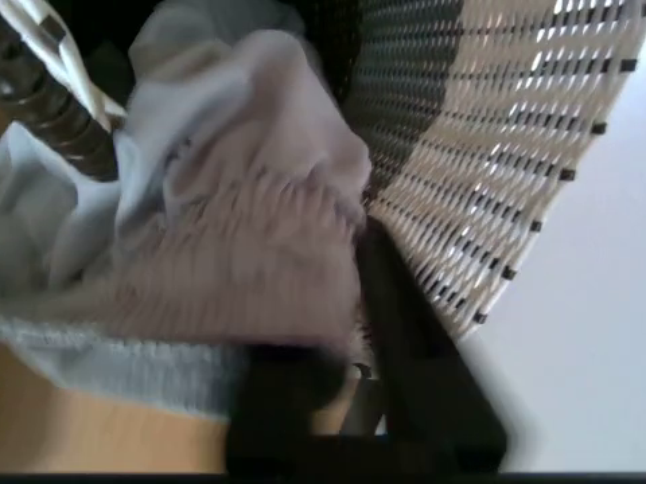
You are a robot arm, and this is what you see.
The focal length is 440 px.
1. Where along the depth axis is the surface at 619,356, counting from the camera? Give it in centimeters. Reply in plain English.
In camera coordinates, the surface at 619,356 has a depth of 54.4 cm.
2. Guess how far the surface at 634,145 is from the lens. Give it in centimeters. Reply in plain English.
The camera is separated from the surface at 634,145 by 56.5 cm.
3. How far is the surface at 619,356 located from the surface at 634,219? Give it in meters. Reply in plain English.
Taking depth into account, the surface at 619,356 and the surface at 634,219 are 0.171 m apart.
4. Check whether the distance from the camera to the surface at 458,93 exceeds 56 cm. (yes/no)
No.
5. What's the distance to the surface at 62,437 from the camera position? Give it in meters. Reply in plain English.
The estimated depth of the surface at 62,437 from the camera is 0.613 m.
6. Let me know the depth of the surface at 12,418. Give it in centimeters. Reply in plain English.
Looking through the camera, the surface at 12,418 is about 57.8 cm away.
